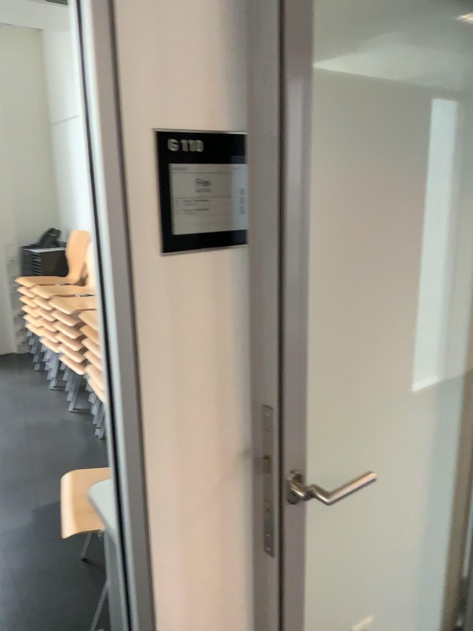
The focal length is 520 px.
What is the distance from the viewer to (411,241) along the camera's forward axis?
1342 millimetres

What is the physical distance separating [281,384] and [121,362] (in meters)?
0.30

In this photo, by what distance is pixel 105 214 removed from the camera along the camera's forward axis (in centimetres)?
88

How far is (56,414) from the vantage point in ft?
8.46

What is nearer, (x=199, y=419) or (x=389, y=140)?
(x=199, y=419)

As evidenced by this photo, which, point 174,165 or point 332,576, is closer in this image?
point 174,165

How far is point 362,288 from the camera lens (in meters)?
1.27

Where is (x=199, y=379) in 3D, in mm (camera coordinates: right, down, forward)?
(-72, 142, 1047)

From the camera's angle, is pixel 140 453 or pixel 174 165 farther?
pixel 140 453

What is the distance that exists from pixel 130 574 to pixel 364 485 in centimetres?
53

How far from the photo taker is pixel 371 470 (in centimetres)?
142

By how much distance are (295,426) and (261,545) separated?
0.97 feet

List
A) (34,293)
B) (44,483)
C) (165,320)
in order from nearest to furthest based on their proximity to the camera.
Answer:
(165,320)
(34,293)
(44,483)

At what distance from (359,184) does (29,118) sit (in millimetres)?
1735

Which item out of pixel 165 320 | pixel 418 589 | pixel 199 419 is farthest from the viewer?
pixel 418 589

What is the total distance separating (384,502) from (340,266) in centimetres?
74

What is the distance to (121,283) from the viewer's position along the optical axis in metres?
0.92

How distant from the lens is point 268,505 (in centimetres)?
106

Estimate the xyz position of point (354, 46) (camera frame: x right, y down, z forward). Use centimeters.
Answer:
(25, -56, 112)

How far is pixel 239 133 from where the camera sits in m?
0.99

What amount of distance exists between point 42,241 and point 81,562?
56.3 inches

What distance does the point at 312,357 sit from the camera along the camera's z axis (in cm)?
123

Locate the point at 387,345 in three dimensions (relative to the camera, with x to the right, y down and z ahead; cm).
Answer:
(40, 10, 137)
